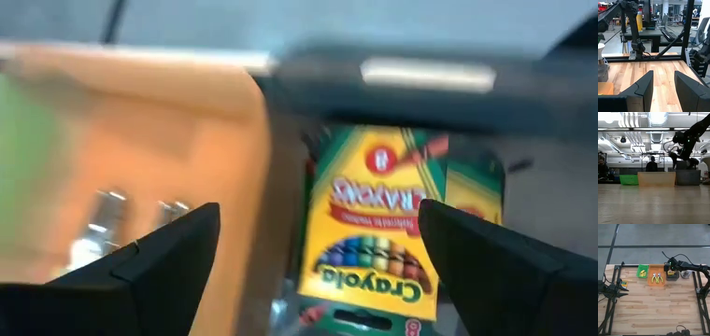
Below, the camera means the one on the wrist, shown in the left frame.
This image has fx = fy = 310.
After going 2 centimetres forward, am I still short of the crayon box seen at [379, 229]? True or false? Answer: true
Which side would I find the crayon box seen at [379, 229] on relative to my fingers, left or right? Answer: right
